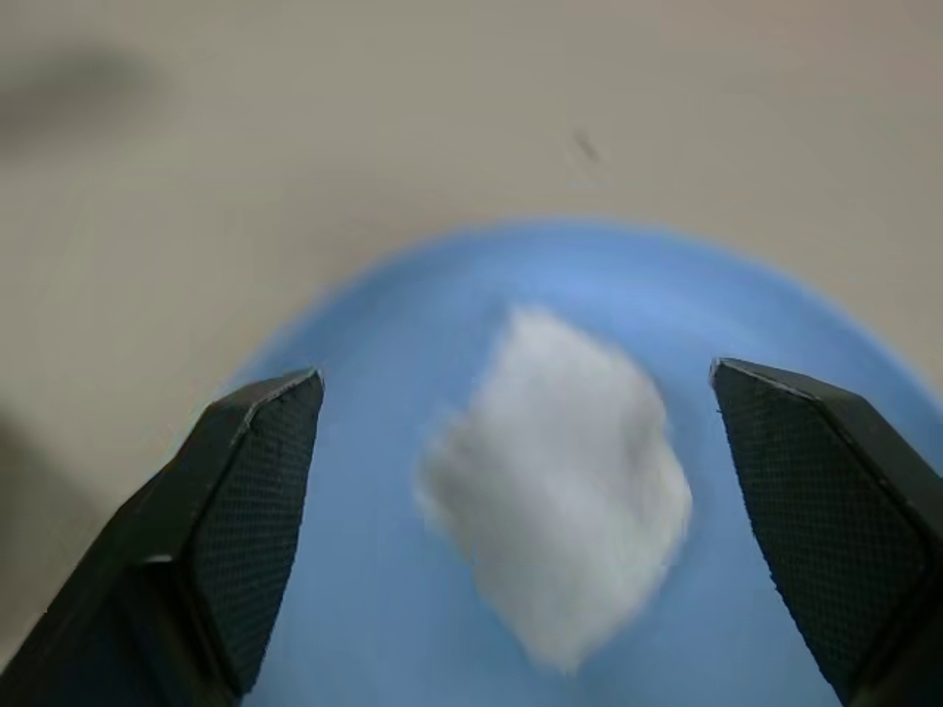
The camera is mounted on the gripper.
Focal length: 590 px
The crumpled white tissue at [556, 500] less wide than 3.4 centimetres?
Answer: no
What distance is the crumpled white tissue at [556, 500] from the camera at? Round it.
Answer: 12 centimetres
